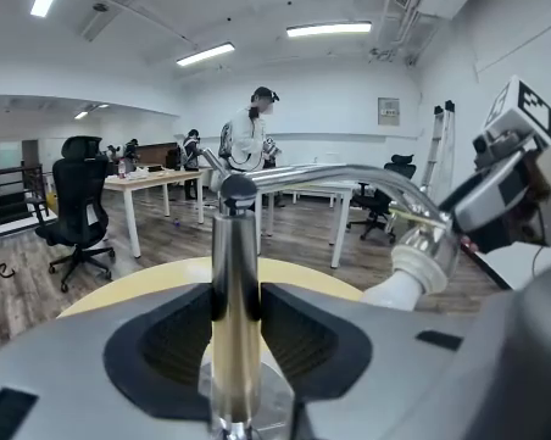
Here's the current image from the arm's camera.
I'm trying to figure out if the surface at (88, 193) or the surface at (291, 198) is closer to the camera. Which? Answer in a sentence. Between the surface at (88, 193) and the surface at (291, 198), the one closer to the camera is the surface at (88, 193).
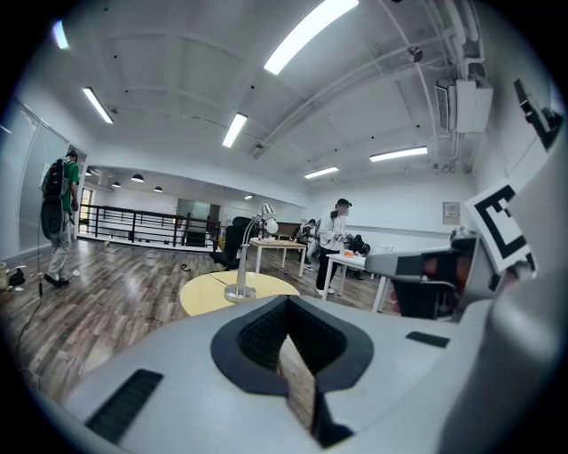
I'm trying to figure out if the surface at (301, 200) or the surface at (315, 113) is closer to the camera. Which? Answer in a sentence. Between the surface at (301, 200) and the surface at (315, 113), the one closer to the camera is the surface at (315, 113).
